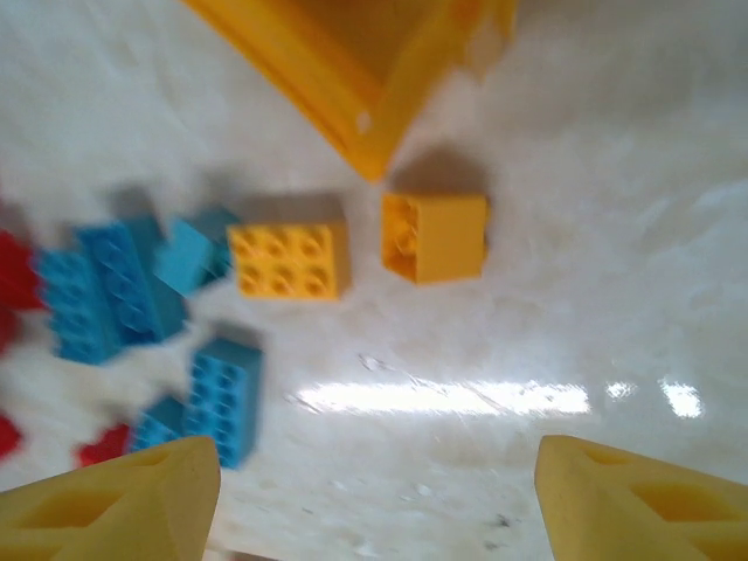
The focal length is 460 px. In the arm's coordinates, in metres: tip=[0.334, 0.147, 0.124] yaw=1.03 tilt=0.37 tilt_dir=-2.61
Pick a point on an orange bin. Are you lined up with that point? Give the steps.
Orange bin: pixel (348, 81)
Where the gripper would land: (461, 299)
Offset right in the picture ≈ -0.036 m
Offset up in the picture ≈ 0.083 m
Picture right, in the arm's axes = (cos(yaw), sin(yaw)) = (cos(1.03), sin(1.03)) = (0.515, 0.857)
Picture up, in the arm's axes = (-sin(yaw), cos(yaw)) = (-0.857, 0.515)
Move = offset right * picture right + offset up * picture up = -0.036 * (0.515, 0.857) + 0.083 * (-0.857, 0.515) = (-0.090, 0.012) m
New position = tip + move = (0.334, 0.147) + (-0.090, 0.012) = (0.244, 0.159) m
Length of the move = sqrt((-0.090)^2 + 0.012^2) = 0.091 m
Lined up (within 0.02 m)? 0.091 >= 0.02, so no
